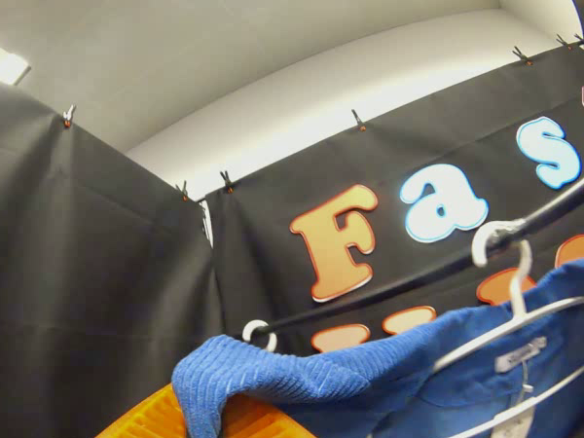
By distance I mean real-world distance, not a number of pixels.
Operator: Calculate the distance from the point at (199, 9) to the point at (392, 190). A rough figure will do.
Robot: Roughly 1438 mm
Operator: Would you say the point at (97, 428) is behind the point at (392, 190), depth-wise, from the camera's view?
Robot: No
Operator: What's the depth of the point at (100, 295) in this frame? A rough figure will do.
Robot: Roughly 570 mm
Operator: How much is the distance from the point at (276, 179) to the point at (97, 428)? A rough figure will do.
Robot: Roughly 1043 mm
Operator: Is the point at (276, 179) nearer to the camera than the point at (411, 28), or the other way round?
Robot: The point at (276, 179)
